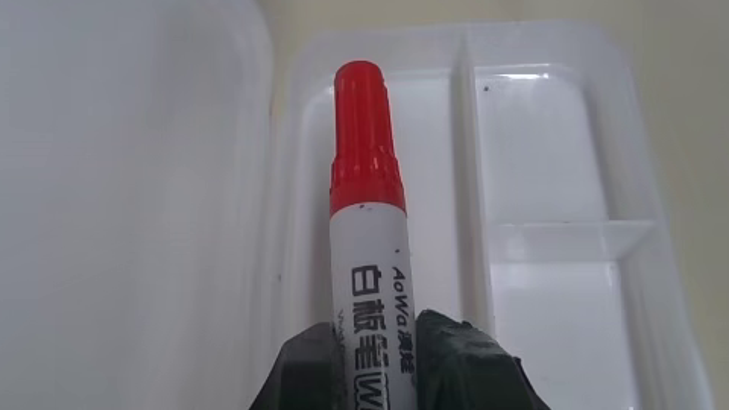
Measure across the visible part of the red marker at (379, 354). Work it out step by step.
Physical size ≈ 1.0 cm
Endpoints: (343, 356), (413, 353)
Size in pixels = √((413 - 343)² + (356 - 353)²) = 70 px
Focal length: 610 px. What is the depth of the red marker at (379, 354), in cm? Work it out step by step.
Distance from the camera = focal length × physical size / size in pixels = 610 × 1.0 / 70 = 8.7 cm
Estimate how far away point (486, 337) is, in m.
0.083
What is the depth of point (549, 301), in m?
0.161
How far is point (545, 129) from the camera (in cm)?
18.5
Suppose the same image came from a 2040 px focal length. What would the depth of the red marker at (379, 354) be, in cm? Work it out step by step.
Distance from the camera = focal length × physical size / size in pixels = 2040 × 1.0 / 70 = 29.1 cm
